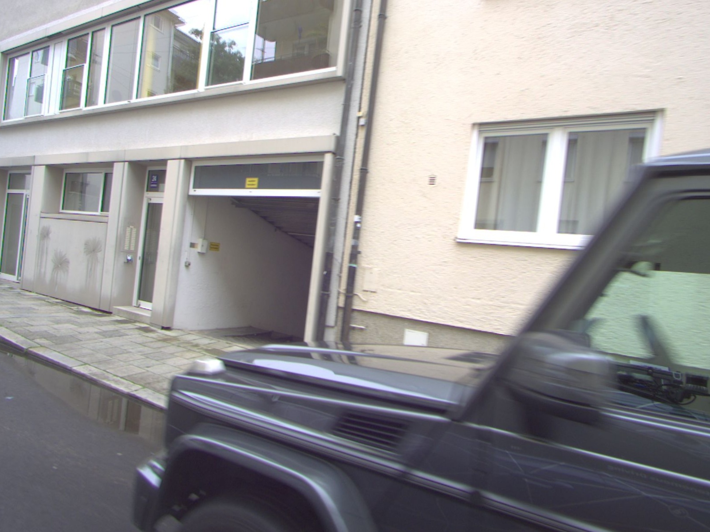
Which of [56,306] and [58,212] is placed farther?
[58,212]

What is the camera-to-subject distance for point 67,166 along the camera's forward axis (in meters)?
9.70

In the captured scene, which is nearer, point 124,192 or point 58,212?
point 124,192

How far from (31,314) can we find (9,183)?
6480 millimetres

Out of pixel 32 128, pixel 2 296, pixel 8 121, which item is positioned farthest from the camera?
pixel 8 121

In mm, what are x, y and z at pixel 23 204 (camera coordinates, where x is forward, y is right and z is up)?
(11104, -8554, 1516)

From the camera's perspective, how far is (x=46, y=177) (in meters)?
9.88

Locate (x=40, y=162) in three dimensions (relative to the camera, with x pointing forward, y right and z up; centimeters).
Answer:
(994, -724, 227)

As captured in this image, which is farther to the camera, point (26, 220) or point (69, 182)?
point (26, 220)

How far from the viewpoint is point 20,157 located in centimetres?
1041

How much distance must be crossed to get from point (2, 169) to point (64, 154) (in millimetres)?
3579

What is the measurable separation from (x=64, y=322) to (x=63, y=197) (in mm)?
4362

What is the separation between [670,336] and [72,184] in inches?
475

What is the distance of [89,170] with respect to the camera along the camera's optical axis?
9.61m

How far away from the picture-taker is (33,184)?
10040mm

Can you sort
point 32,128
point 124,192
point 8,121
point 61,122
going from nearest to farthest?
point 124,192 → point 61,122 → point 32,128 → point 8,121

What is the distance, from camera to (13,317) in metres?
7.04

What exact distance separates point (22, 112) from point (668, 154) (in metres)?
14.3

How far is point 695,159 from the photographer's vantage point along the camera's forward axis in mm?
1044

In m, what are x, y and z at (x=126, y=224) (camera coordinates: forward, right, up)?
(8.36, -4.42, 0.76)

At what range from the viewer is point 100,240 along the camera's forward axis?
8.61 meters

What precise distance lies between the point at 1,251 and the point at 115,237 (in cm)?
594

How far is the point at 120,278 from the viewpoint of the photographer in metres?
8.34
